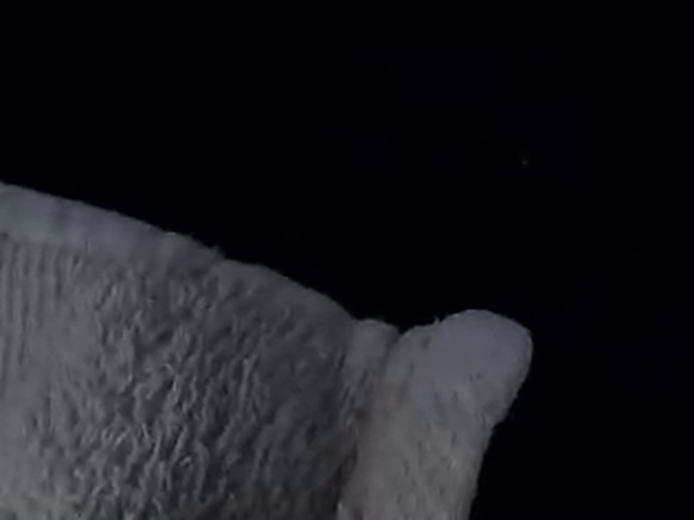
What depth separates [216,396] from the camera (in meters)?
0.15

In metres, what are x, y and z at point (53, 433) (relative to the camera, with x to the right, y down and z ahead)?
(-0.037, 0.021, 0.149)

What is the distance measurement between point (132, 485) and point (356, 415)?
0.03 m

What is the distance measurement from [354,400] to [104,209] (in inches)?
2.16

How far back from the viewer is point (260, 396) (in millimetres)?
147

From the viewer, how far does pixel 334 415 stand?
0.15m

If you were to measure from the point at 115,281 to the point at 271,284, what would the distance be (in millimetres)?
21

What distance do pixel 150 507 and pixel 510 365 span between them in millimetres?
45

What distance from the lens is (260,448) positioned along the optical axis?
0.14 meters

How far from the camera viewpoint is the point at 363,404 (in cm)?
14.7

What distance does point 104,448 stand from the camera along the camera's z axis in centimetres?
14.4

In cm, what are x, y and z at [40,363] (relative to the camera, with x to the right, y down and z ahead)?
(-4.1, 1.3, 15.8)

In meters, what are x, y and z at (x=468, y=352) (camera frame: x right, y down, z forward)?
(0.014, 0.011, 0.140)

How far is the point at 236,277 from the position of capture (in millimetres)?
159

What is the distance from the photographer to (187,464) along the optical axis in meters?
0.14

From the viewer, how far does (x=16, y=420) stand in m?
0.15

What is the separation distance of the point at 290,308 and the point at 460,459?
0.03 m

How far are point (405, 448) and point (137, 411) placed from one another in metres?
0.03
